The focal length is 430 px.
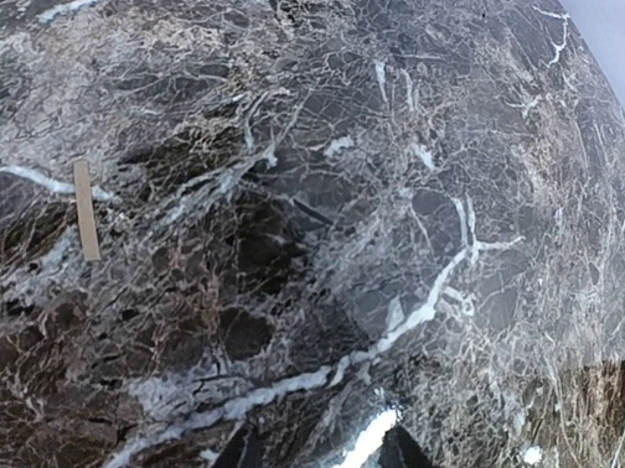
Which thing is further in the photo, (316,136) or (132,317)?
(316,136)

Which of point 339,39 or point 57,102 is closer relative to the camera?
point 57,102

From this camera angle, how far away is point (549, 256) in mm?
222

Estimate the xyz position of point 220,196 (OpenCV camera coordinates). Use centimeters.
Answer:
(-3.0, -1.2, 13.5)

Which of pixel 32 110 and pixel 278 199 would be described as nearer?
pixel 32 110

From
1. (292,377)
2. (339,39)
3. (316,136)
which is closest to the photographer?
(292,377)

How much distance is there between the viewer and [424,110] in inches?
7.71

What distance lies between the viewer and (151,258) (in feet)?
0.391

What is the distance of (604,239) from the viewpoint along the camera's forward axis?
0.272 metres

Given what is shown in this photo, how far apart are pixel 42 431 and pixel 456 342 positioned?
0.511ft

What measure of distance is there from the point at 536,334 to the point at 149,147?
0.661 ft

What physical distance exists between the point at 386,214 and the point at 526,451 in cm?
14.2

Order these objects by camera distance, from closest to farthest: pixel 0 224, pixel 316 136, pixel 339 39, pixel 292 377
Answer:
pixel 0 224, pixel 292 377, pixel 316 136, pixel 339 39

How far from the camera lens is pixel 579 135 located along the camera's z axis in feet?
0.961

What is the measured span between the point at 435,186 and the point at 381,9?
101 mm

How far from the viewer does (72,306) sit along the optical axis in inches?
4.11

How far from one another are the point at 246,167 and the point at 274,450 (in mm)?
93

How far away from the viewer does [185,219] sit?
0.416 ft

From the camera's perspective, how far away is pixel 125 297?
0.113 metres

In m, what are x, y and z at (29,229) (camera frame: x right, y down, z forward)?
(-0.081, -0.001, 0.103)

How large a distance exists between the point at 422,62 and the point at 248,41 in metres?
0.099

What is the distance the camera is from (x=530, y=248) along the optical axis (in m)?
0.213

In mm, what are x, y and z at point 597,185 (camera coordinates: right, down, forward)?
(229, -38, 289)
